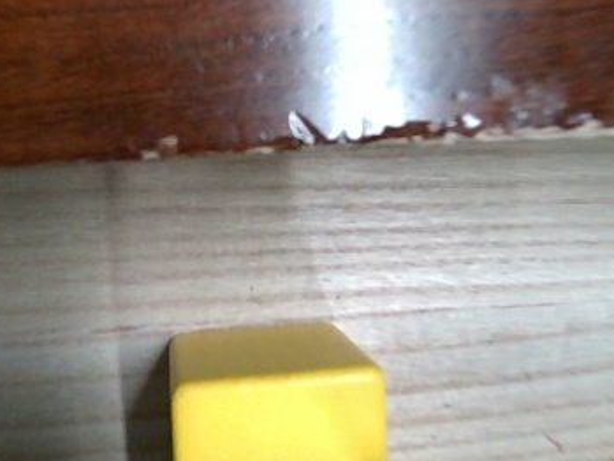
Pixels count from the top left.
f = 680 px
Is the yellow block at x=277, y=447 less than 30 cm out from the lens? yep
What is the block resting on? a pale wood-grain surface
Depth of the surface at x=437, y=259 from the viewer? 21.1 cm
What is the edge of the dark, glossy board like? chipped and flaking
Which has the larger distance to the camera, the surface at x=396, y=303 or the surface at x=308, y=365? the surface at x=396, y=303
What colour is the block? The block is yellow.
